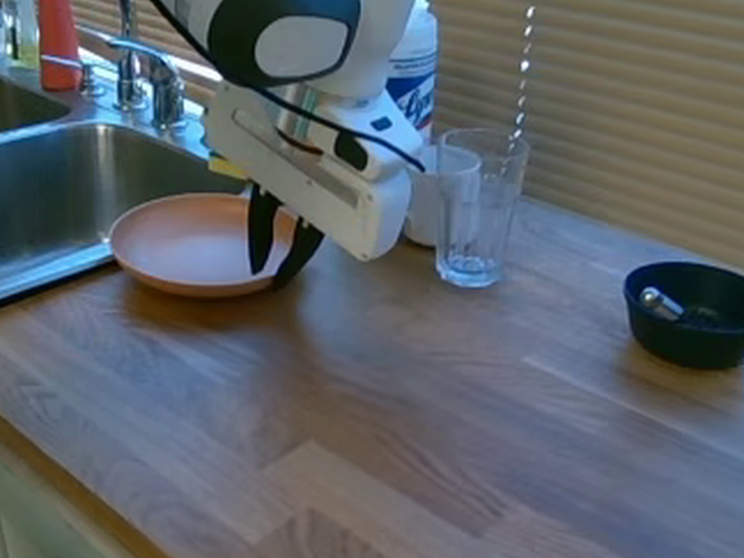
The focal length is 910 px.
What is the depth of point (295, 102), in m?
0.672
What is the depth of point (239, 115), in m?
0.757
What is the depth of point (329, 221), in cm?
73.4
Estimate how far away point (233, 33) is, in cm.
56.5
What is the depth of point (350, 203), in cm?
71.4
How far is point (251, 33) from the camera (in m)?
0.564
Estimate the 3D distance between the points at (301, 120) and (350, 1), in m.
0.110
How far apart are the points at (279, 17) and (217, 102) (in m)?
0.213
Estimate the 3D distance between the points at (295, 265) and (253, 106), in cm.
14.0
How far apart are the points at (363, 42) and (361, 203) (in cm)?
12.4
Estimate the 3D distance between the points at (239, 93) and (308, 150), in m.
0.086
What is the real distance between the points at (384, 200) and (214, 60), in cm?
17.3
